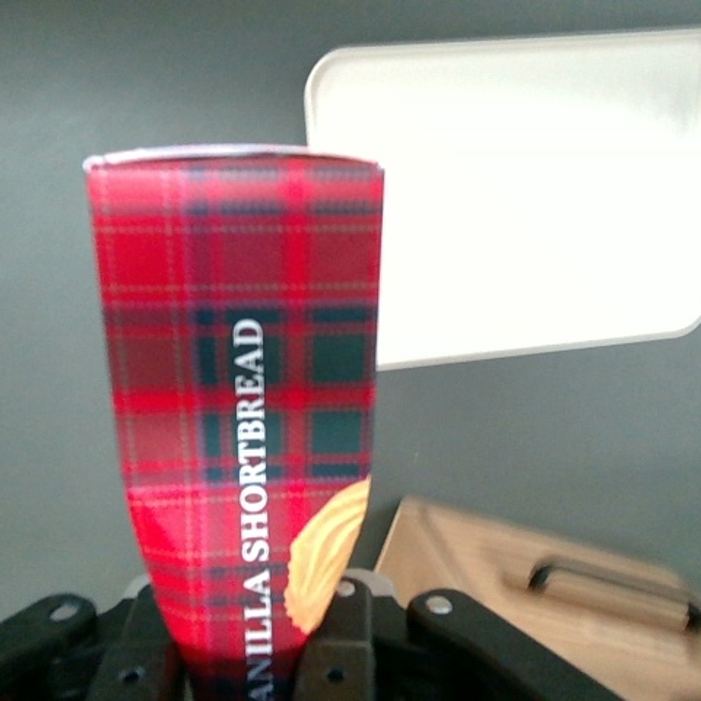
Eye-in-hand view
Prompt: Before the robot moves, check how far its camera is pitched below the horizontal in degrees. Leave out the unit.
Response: 72

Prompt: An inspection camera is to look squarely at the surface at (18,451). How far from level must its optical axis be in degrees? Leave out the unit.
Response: 90

